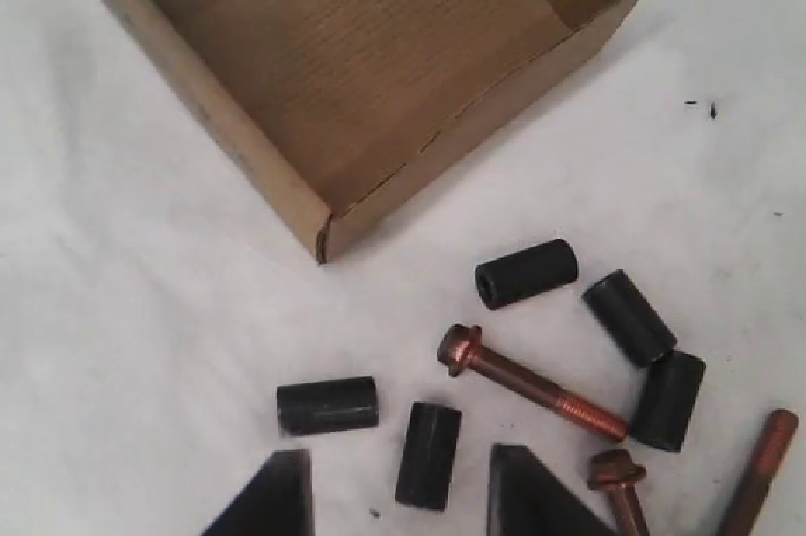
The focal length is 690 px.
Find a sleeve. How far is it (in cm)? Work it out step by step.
Position in the image: (428, 456)
Edge pixels: (418, 508), (438, 405)
Apparent span = sqrt((438 - 418)^2 + (508 - 405)^2) = 105 px
Actual span ≈ 3.5 cm
Distance from the camera = focal length * actual span / apparent span = 690 * 3.5 / 105 = 23.0 cm
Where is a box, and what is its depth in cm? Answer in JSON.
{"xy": [364, 84], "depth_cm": 26.3}
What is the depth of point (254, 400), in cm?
23.7
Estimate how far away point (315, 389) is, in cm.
23.2
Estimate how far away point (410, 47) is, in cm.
26.8
